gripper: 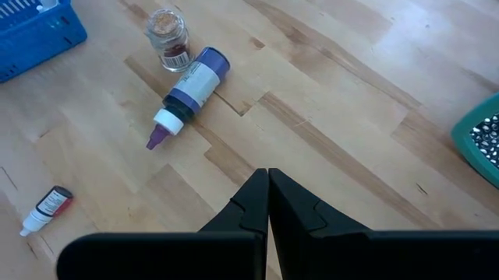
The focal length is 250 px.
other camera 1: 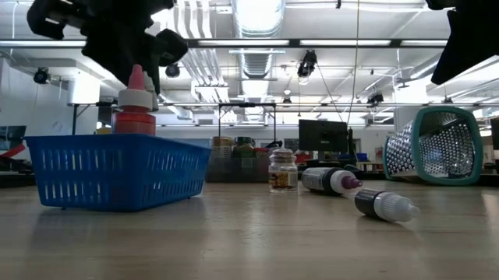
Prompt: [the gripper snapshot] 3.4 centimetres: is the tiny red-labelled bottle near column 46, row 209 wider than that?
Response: No

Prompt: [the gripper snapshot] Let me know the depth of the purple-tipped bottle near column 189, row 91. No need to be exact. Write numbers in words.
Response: Twenty-five centimetres

